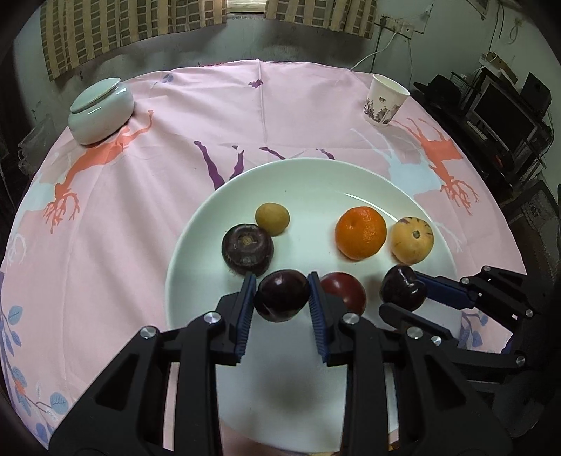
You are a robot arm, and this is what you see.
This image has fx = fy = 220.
<question>Quick sanity check: pixel (279, 134) more than 47 cm out from the camera?
[1] Yes
[2] No</question>
<answer>2</answer>
<question>Quick sanity check: pixel (122, 267) more than 8 cm out from the camera?
[1] No
[2] Yes</question>
<answer>2</answer>
<question>Quick sanity check: pixel (374, 310) more than 9 cm out from the camera?
[1] Yes
[2] No</question>
<answer>1</answer>
<question>Quick sanity check: pixel (296, 181) more than 38 cm out from the camera?
[1] Yes
[2] No</question>
<answer>2</answer>
<question>Quick sanity check: pixel (306, 46) more than 50 cm out from the camera?
[1] Yes
[2] No</question>
<answer>1</answer>
<question>Quick sanity check: pixel (139, 203) more than 30 cm out from the camera?
[1] Yes
[2] No</question>
<answer>2</answer>
<question>Q: distance between pixel (296, 181) and pixel (374, 310)?
[1] 13.9 cm
[2] 3.3 cm
[3] 28.7 cm
[4] 6.8 cm</question>
<answer>1</answer>
<question>How far away from the viewer does pixel (251, 141) sit?
[1] 26.6 cm
[2] 16.4 cm</question>
<answer>1</answer>
